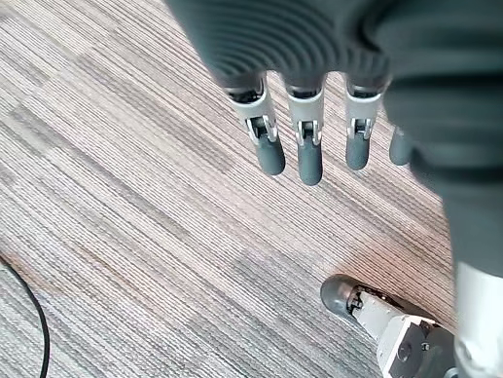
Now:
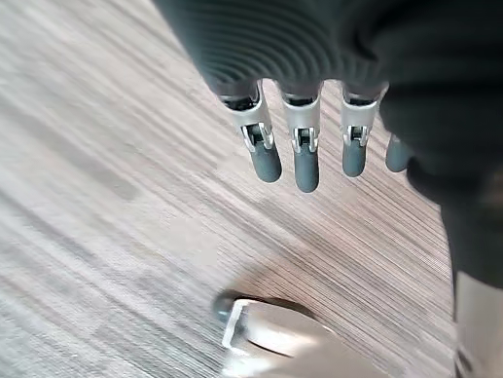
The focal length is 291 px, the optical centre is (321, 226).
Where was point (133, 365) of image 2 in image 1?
[229, 366]
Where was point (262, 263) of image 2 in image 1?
[375, 249]
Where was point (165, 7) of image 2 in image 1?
on the gripper
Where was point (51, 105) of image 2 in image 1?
[143, 68]
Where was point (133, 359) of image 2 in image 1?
[230, 357]
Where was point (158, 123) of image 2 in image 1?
hidden
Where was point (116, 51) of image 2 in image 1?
hidden
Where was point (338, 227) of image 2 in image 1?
hidden
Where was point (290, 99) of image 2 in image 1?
on the gripper
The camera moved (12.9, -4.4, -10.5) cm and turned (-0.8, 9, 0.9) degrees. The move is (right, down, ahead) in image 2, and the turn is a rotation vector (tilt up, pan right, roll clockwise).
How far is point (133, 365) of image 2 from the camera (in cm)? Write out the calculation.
Match in image 1: (229, 366)
Lens distortion: small
With the camera's turn undone = (229, 366) rotated by (0.8, -9, -0.9) degrees = (179, 372)
Shift in x = 179 - 133 = 46 px
Pixels from centre = 179 - 321 = -142 px
Depth = (focal length * move right - pixels from centre * move ahead) / shift = (291 * 12.9 - (-142) * (-10.5)) / 46 = (3753.9 - 1491) / 46 = 2262.9 / 46 = 49.2 cm
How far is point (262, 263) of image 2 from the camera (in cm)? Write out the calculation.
Match in image 1: (375, 249)
Lens distortion: small
With the camera's turn undone = (375, 249) rotated by (0.8, -9, -0.9) degrees = (329, 244)
Shift in x = 329 - 262 = 67 px
Pixels from centre = 329 - 321 = 8 px
Depth = (focal length * move right - pixels from centre * move ahead) / shift = (291 * 12.9 - 8 * (-10.5)) / 67 = (3753.9 - (-84)) / 67 = 3837.9 / 67 = 57.3 cm
